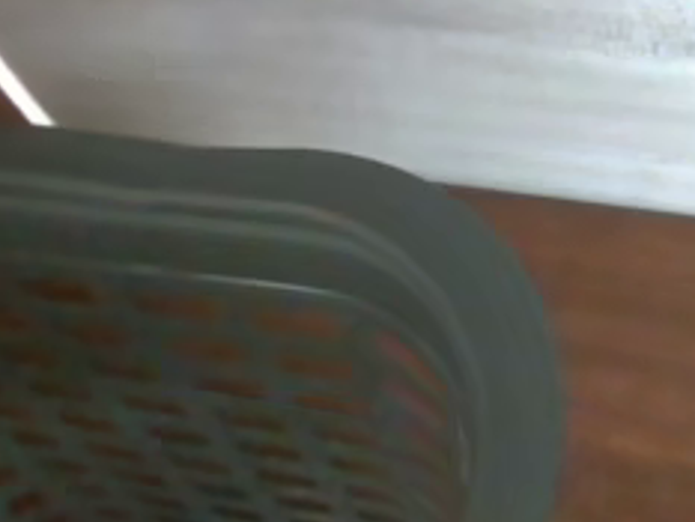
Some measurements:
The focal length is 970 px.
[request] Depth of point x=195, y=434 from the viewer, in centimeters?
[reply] 35.4 cm.
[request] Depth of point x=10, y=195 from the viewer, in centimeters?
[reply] 26.1 cm.
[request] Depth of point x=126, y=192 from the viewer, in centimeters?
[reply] 25.0 cm.
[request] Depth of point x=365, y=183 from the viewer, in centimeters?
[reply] 23.1 cm.
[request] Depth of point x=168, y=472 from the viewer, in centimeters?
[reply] 39.3 cm.
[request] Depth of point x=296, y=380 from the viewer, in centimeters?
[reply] 29.2 cm.
